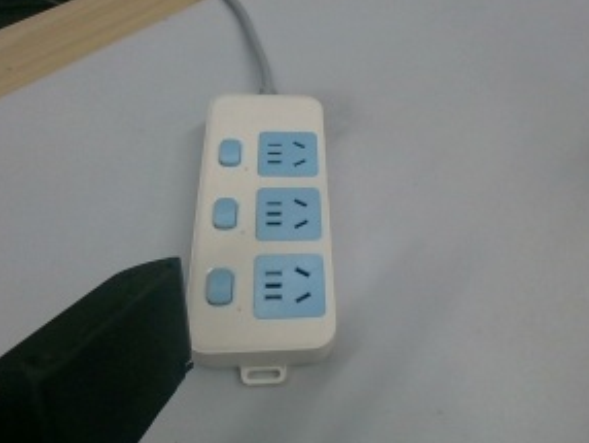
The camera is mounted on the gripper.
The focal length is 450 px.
Operator: With the gripper fingers opening to 16 cm, is the white power strip too wide to fit between them? (Y/N)
Robot: N.
Operator: how far and which way, in camera directions (left/right, up/down, forward/back), is the small blue switch seen at <219, 279> from the white power strip seen at <262, 301>? I need it in centimetres.
Robot: left by 2.2 / up by 1.1 / forward by 0.1
